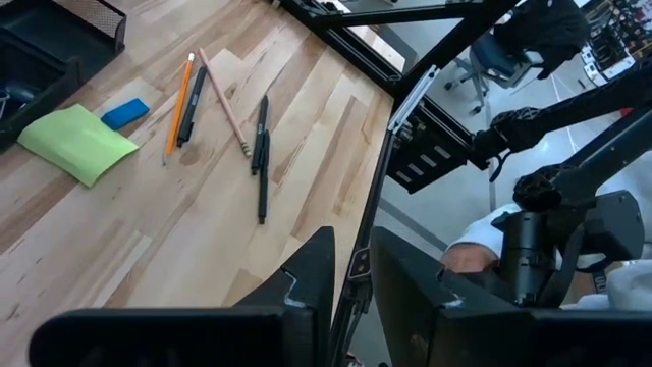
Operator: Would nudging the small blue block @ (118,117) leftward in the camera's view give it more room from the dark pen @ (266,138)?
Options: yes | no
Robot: yes
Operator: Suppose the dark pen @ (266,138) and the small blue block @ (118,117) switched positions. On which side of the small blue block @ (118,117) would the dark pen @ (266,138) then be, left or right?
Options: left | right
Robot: left
